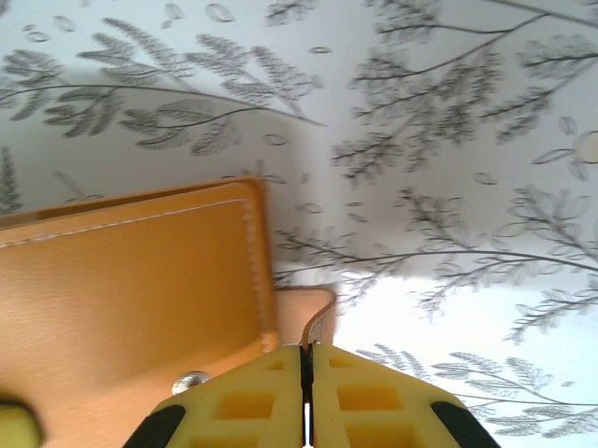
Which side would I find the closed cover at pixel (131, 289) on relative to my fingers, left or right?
left
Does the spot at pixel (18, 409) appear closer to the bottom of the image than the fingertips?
yes
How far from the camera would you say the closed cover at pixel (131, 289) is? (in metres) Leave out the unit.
0.089
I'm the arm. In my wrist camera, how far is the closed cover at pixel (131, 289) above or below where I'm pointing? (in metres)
0.020 up
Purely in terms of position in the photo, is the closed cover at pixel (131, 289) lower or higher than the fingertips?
higher
